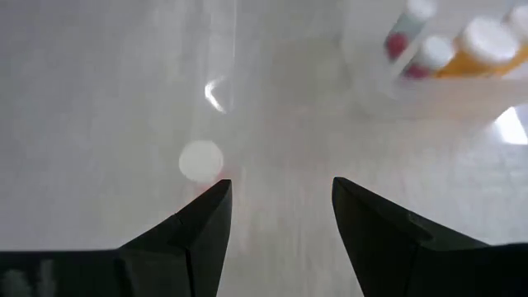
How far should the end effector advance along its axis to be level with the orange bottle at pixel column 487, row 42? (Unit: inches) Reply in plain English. The orange bottle at pixel column 487, row 42 is 5 inches ahead.
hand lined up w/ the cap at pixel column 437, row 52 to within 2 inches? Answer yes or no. No.
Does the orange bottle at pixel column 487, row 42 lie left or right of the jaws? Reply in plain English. Should be right.
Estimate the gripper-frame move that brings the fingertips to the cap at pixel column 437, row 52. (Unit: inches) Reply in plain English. It's 5 inches right, 2 inches up and 5 inches forward.
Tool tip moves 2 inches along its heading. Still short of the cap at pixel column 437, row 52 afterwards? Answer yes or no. Yes.
